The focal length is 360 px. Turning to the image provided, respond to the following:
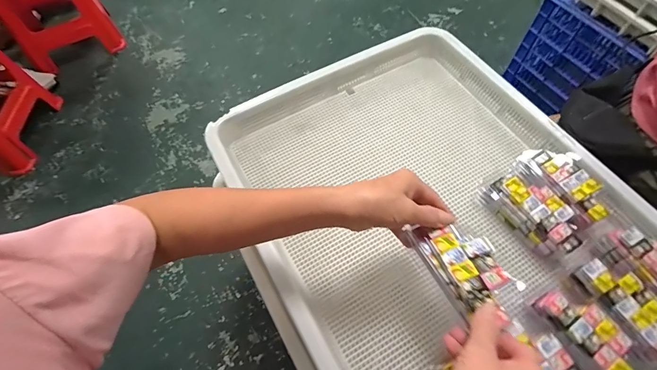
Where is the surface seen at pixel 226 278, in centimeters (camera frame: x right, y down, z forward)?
(-32.6, 29.9, 114.3)

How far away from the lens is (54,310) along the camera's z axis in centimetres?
23.9

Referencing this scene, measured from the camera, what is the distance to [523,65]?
1382mm

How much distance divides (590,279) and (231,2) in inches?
79.15

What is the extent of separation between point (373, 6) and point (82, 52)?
143.1 centimetres

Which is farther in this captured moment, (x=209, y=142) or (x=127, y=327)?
(x=127, y=327)

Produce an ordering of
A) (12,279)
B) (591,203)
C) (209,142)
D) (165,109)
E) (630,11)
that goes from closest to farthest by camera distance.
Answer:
(12,279), (591,203), (209,142), (630,11), (165,109)

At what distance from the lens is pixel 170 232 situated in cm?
35.8

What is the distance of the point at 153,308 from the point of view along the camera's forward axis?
109.9 centimetres

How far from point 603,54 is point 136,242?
140.0cm

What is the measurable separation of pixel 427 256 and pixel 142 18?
210.4 cm

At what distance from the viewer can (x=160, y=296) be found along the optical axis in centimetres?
111.8

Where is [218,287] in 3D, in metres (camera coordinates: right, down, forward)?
(-0.349, 0.325, 1.130)

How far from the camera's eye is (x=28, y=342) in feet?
0.72

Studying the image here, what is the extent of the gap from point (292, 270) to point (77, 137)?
1.50 meters

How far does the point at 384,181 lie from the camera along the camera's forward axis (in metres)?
0.36

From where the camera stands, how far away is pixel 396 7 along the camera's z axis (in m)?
1.82

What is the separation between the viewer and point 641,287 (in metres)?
0.44

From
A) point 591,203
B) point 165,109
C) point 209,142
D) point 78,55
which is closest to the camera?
point 591,203

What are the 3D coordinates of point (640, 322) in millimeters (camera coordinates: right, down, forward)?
(362, 160, 415)

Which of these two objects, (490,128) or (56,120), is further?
(56,120)

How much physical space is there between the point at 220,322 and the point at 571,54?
1.45 m

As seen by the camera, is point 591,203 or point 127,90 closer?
point 591,203
